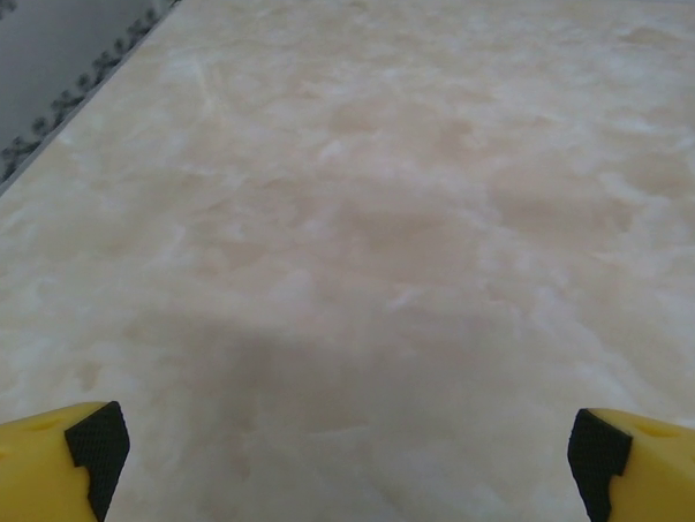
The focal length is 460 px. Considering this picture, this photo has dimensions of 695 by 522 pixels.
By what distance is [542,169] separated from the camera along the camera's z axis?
24.7cm

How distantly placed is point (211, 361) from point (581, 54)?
312 millimetres

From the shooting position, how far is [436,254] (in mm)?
217

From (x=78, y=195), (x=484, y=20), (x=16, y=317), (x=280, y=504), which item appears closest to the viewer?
(x=280, y=504)

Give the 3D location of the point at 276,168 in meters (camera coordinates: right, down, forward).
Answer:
(-0.040, -0.052, 0.256)

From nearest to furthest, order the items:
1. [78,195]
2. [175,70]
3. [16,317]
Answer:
[16,317], [78,195], [175,70]

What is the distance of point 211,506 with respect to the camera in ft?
0.512

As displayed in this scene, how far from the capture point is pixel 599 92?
286 mm

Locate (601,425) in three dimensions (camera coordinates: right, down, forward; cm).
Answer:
(4.7, 3.1, 8.4)

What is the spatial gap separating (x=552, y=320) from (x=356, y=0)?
0.308 metres

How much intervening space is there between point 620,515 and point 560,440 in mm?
94

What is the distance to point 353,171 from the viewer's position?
0.827 ft

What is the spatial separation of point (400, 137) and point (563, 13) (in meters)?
0.195

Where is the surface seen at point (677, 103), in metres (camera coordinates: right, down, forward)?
(0.202, -0.097, 0.277)

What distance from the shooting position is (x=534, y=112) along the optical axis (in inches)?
10.89

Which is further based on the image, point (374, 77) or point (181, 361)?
point (374, 77)

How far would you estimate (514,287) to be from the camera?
204mm

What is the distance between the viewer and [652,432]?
7.8 centimetres

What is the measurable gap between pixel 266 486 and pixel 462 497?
6.8cm

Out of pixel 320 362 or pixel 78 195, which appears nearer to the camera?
pixel 320 362

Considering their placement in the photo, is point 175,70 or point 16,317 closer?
point 16,317

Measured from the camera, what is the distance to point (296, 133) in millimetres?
273

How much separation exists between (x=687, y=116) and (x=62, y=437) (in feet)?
1.105
